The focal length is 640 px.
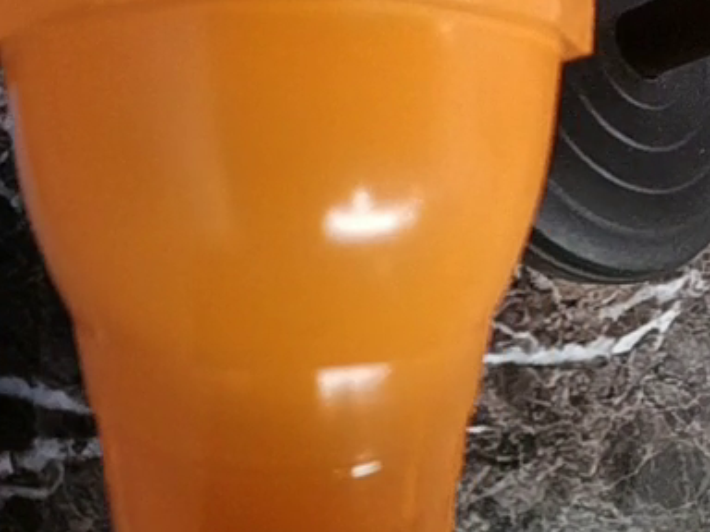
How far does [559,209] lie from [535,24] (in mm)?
89

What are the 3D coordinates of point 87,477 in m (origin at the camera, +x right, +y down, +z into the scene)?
(-0.056, 0.045, 0.121)

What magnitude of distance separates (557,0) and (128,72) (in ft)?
0.117

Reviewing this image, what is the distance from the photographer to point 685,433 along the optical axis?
0.550 feet

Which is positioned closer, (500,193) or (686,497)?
(500,193)

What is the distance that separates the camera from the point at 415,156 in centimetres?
4.6

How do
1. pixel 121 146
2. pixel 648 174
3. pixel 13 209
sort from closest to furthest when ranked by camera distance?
pixel 121 146 < pixel 13 209 < pixel 648 174

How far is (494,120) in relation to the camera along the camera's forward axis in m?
0.049

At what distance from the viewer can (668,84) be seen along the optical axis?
13.8cm

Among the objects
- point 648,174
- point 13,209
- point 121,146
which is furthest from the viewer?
point 648,174

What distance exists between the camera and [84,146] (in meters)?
0.045

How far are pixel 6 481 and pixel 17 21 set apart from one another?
10.9cm

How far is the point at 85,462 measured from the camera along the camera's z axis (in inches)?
4.76

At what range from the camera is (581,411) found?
0.511 ft

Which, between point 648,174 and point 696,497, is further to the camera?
point 696,497

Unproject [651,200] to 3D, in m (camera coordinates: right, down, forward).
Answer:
(0.070, -0.016, 0.139)

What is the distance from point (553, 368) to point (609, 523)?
52 mm

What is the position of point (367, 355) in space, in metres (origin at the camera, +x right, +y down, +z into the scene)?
(0.001, 0.007, 0.049)

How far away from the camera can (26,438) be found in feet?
0.385

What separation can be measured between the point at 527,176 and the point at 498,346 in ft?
0.325

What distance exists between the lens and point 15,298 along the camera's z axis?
0.117m

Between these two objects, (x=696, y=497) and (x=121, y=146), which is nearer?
(x=121, y=146)
